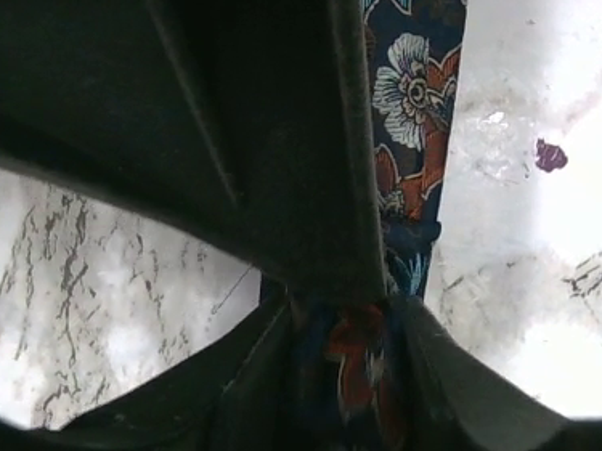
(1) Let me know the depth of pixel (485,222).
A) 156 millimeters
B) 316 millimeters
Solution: A) 156 millimeters
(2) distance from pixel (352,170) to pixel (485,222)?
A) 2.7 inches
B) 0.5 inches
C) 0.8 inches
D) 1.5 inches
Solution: A) 2.7 inches
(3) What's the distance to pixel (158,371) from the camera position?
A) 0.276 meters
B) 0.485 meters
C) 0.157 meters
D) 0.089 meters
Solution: C) 0.157 meters
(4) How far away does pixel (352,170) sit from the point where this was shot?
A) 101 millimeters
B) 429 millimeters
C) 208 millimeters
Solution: A) 101 millimeters
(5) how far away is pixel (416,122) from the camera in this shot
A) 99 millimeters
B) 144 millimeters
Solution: B) 144 millimeters
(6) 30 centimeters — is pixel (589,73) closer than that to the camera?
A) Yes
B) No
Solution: A) Yes
